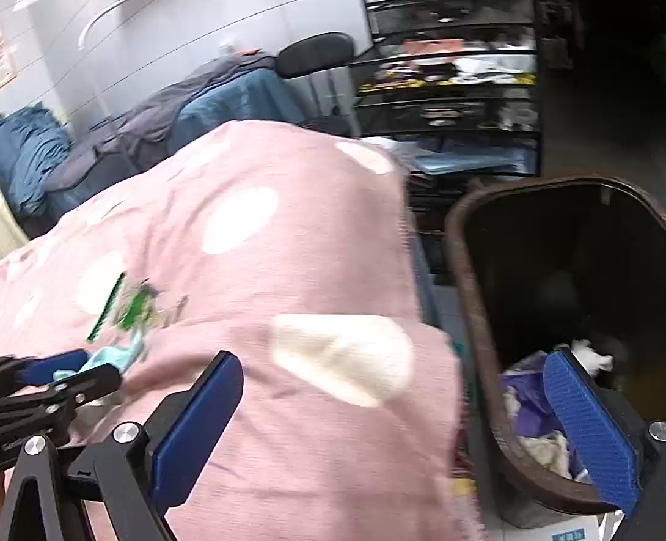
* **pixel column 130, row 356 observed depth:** 0.218 meters
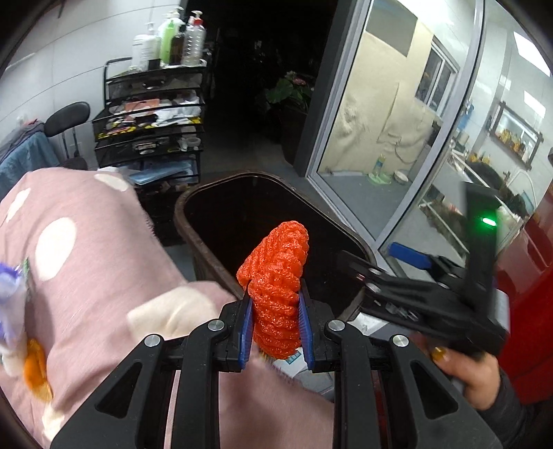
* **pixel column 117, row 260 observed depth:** 0.151 meters
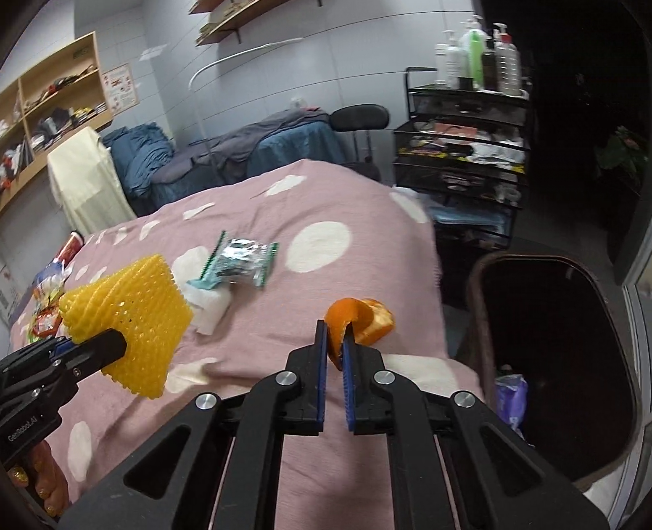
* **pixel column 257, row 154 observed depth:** 0.898 meters
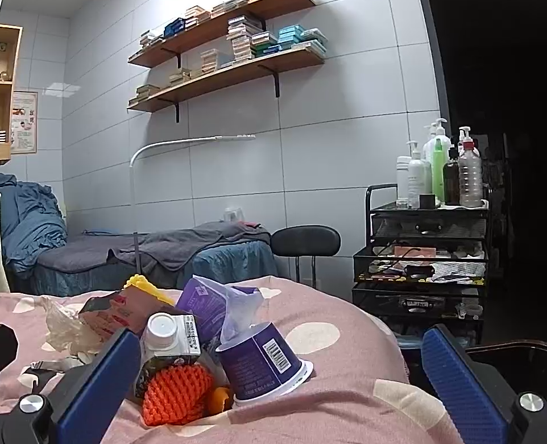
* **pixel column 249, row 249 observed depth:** 1.369 meters
